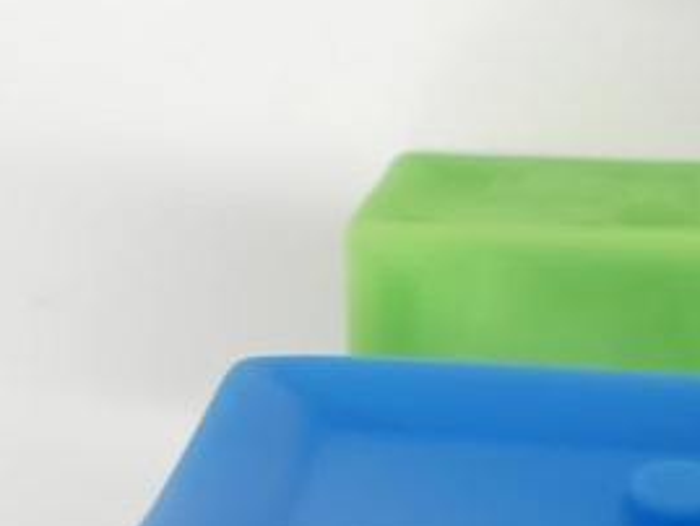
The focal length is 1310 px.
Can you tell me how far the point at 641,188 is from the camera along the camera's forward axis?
18.5 cm

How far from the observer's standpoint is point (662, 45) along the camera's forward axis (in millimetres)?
200

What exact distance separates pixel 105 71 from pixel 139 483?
0.07 m

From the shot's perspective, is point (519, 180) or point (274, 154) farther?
point (274, 154)

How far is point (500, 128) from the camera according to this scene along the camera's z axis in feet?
0.68

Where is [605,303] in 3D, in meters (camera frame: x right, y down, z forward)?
(0.031, 0.005, 0.159)

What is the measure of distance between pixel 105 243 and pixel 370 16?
0.06 metres

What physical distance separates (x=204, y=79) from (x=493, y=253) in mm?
71

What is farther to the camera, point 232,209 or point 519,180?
point 232,209

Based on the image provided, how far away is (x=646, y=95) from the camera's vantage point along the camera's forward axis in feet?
0.66

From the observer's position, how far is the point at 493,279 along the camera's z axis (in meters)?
0.16

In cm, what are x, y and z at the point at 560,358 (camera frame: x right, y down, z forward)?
(2.6, 1.2, 16.2)

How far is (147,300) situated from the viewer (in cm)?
22.2

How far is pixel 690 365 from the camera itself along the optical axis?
0.16 m

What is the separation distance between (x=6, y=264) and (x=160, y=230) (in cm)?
2.6

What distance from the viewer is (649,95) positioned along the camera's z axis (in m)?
0.20

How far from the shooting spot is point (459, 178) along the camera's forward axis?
0.628 ft

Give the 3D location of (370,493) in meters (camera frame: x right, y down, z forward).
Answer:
(0.001, 0.016, 0.093)

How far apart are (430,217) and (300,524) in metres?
0.08

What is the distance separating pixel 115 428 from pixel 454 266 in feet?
0.29
